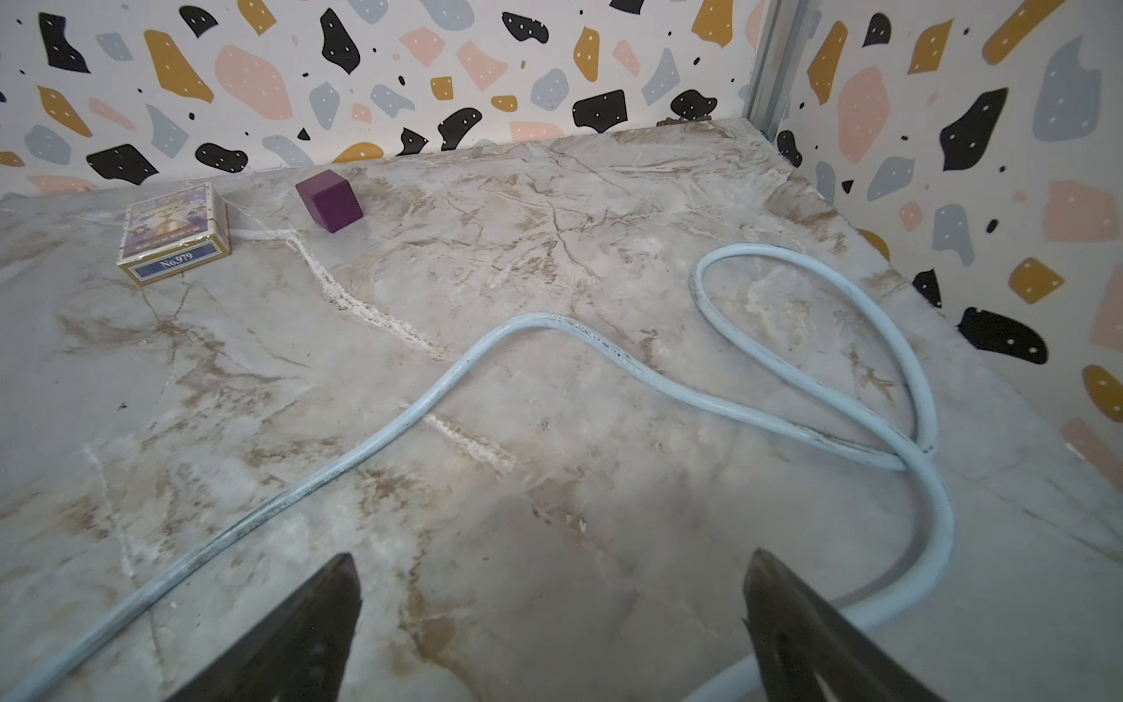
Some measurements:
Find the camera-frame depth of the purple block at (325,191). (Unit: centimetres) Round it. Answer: 29
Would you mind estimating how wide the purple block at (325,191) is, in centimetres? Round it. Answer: 3
